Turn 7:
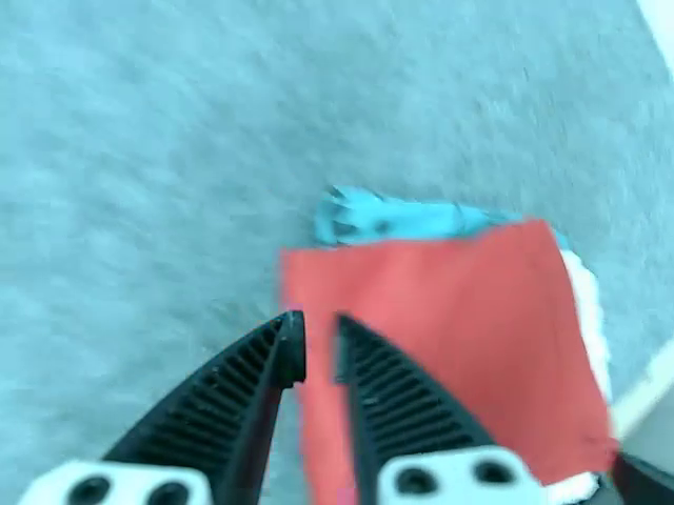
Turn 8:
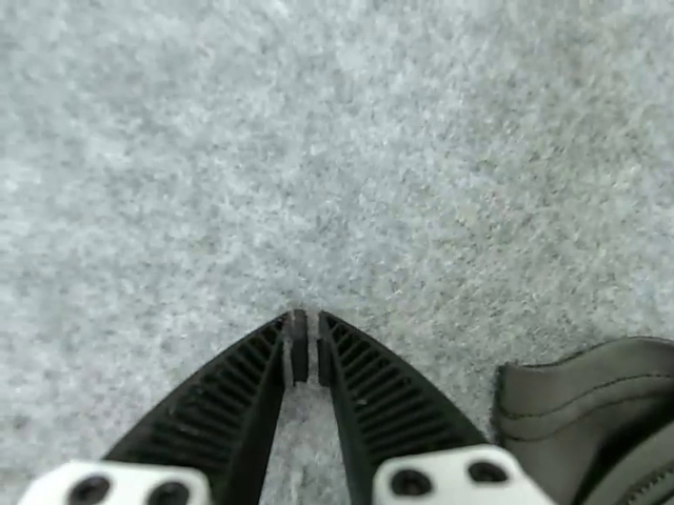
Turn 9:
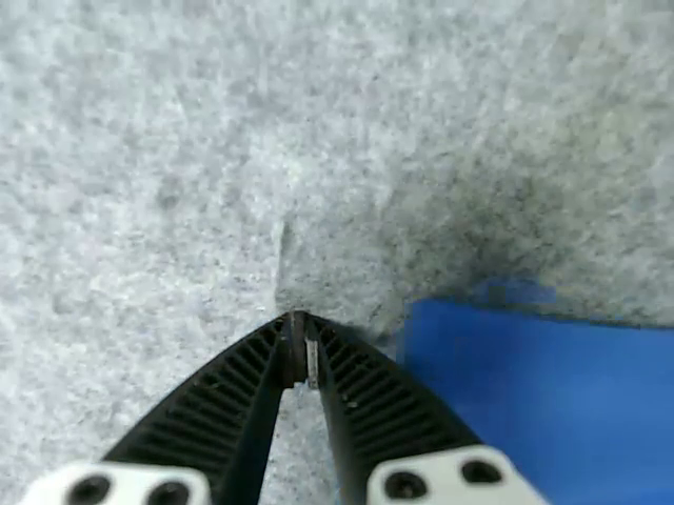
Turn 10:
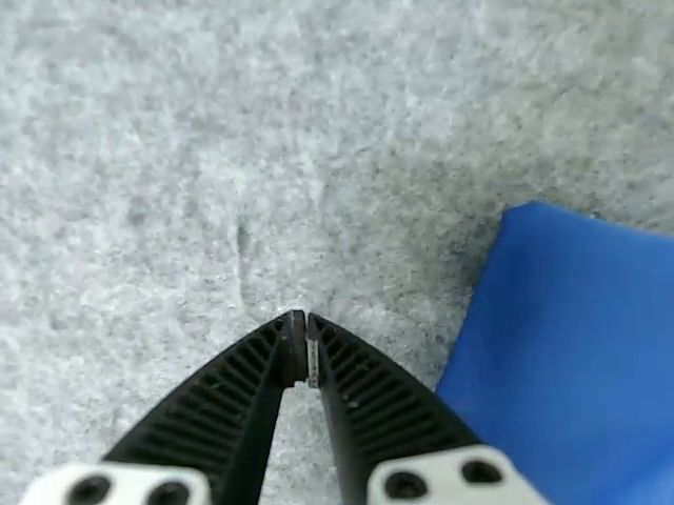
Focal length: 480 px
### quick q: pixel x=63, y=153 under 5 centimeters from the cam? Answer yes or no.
No.

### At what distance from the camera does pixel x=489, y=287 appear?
Approximately 12.4 centimeters.

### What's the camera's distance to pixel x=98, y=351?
Approximately 13.9 centimeters.

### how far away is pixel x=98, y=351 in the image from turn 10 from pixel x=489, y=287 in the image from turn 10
Approximately 11.1 centimeters.

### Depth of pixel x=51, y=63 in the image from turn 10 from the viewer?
Approximately 10.7 centimeters.

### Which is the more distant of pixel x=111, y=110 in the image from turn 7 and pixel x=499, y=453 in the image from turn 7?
Pixel x=111, y=110 in the image from turn 7.

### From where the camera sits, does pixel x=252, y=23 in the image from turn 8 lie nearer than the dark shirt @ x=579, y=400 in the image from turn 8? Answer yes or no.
Yes.

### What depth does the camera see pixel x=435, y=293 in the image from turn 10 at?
Approximately 13.3 centimeters.

